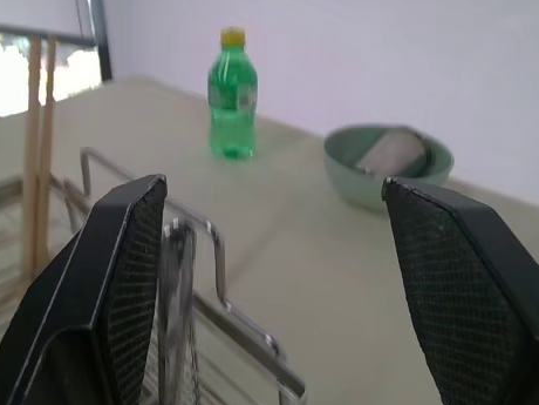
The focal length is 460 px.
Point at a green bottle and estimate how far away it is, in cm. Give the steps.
Position in the image: (232, 78)
Edges: (229, 157), (234, 28)
Apparent size = √((234 − 229)² + (157 − 28)²) = 129 px
Real size ≈ 17.0 cm
Distance = focal length × real size ÷ apparent size = 460 × 17.0 ÷ 129 = 60.6 cm
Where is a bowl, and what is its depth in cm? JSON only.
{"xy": [345, 147], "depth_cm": 57.8}
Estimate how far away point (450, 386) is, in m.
0.07
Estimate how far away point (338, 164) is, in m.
0.51
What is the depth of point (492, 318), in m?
0.06
